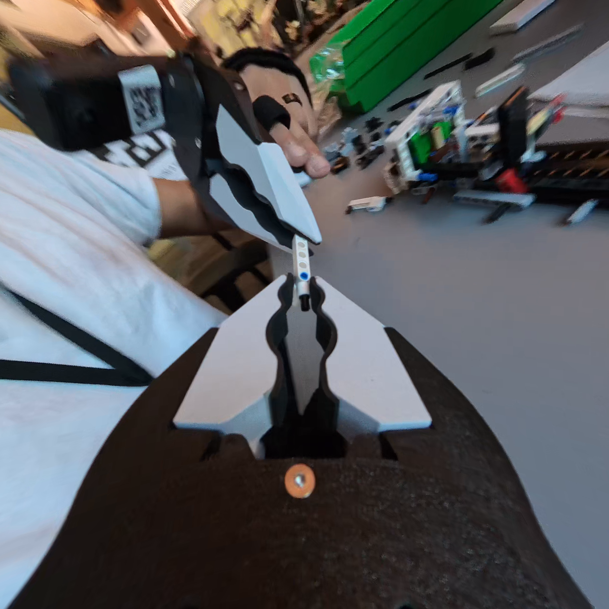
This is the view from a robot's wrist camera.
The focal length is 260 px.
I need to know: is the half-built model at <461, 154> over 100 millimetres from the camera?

yes

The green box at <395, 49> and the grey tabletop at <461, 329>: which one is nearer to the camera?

the grey tabletop

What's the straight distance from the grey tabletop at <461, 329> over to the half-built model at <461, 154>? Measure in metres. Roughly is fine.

0.14 metres

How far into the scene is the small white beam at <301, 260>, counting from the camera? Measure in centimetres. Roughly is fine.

15 centimetres

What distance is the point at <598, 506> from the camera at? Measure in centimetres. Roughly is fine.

10 centimetres

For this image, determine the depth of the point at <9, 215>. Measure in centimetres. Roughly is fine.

24 centimetres

